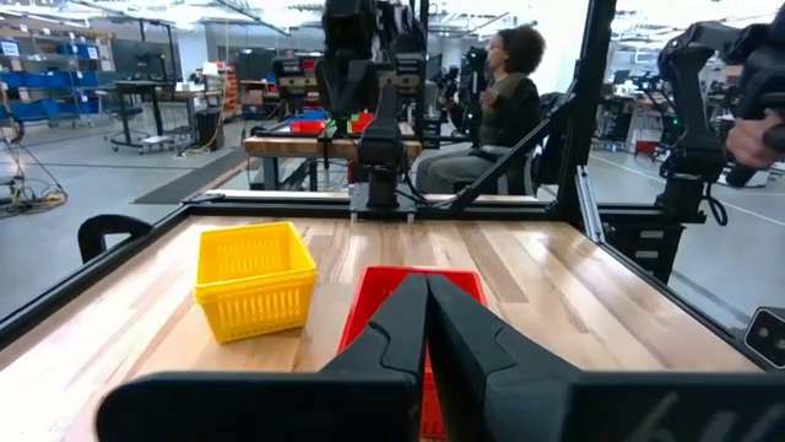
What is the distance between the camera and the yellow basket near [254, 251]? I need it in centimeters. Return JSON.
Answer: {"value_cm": 51.7}
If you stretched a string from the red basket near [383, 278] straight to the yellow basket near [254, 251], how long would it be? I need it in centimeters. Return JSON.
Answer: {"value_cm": 20.3}
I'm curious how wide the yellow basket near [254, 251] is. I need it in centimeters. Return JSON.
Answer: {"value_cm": 11.4}
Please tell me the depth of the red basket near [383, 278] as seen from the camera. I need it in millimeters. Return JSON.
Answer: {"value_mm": 410}
